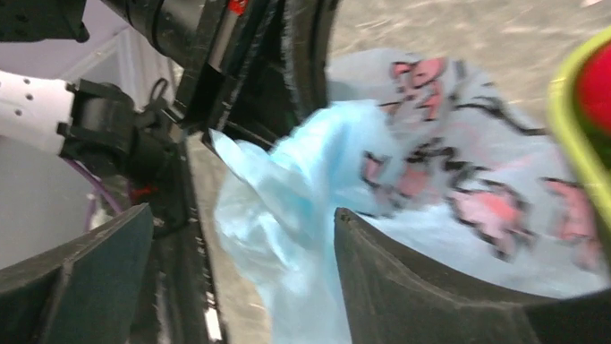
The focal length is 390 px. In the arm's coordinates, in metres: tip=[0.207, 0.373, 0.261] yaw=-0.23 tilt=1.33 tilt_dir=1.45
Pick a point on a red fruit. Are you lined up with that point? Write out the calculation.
Red fruit: at (602, 82)
Going straight down, the gripper lands at: (363, 291)
Error right in the picture ≈ 0.181 m
Error up in the picture ≈ 0.105 m
Picture right, in the arm's axes = (cos(yaw), sin(yaw)) = (cos(-0.23), sin(-0.23)) = (0.974, -0.228)
Picture up, in the arm's axes = (-sin(yaw), cos(yaw)) = (0.228, 0.974)
Move = error right * picture right + error up * picture up = 0.181 * (0.974, -0.228) + 0.105 * (0.228, 0.974) = (0.200, 0.061) m
Target = tip + move = (0.207, 0.373) + (0.200, 0.061) = (0.407, 0.434) m
Length of the move = sqrt(0.200^2 + 0.061^2) = 0.209 m
Lined up (within 0.02 m)? 0.209 >= 0.02, so no
